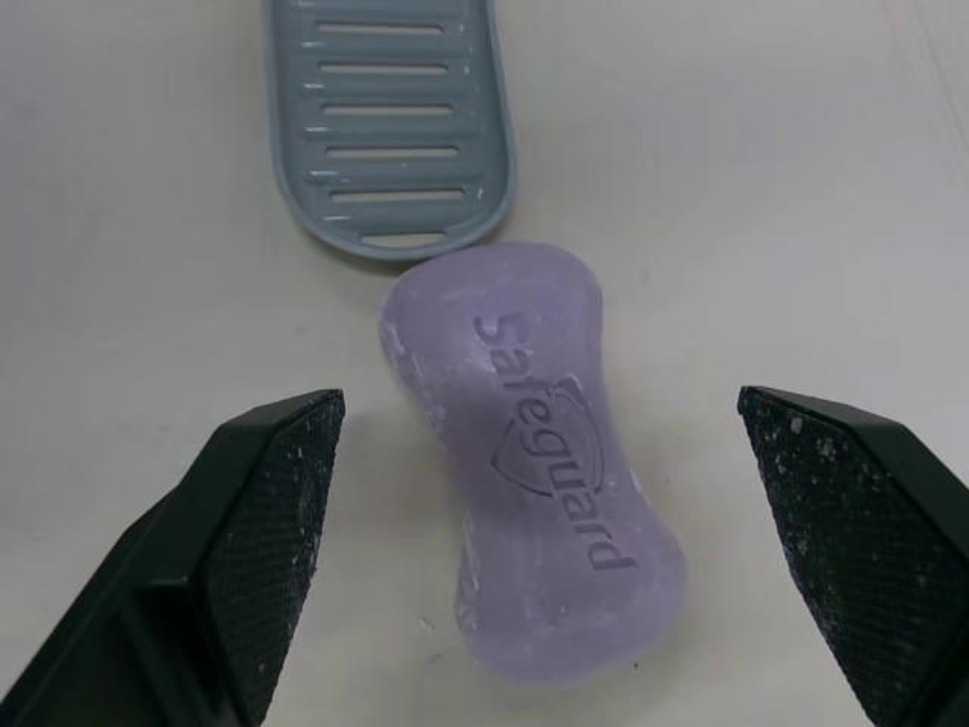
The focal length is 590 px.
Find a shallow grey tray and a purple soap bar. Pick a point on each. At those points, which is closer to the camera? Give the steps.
Shallow grey tray: at (391, 137), depth: about 13.9 cm
Purple soap bar: at (570, 579), depth: about 10.2 cm
Comparison: 10.2 < 13.9
Answer: purple soap bar
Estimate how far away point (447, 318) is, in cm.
11.0
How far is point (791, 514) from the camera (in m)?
0.09
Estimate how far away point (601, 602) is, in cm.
10.1
